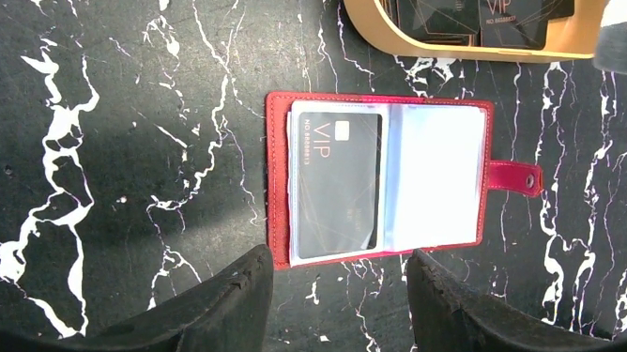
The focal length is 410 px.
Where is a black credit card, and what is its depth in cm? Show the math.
Position in the image: (339, 136)
Opposite edges: (338, 254), (339, 113)
Size in pixels = √((339 − 338)² + (254 − 113)²) = 141 px
True size ≈ 8.5 cm
Depth = focal length × true size / size in pixels = 410 × 8.5 / 141 = 24.7 cm
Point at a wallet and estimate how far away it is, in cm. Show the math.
Position in the image: (383, 170)
Opposite edges: (268, 180), (542, 177)
Size in pixels = √((542 − 268)² + (180 − 177)²) = 274 px
True size ≈ 17.5 cm
Depth = focal length × true size / size in pixels = 410 × 17.5 / 274 = 26.2 cm
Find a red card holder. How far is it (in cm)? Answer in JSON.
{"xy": [508, 175], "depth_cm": 28.4}
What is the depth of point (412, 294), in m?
0.134
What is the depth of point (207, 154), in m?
0.220
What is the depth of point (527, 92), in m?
0.296
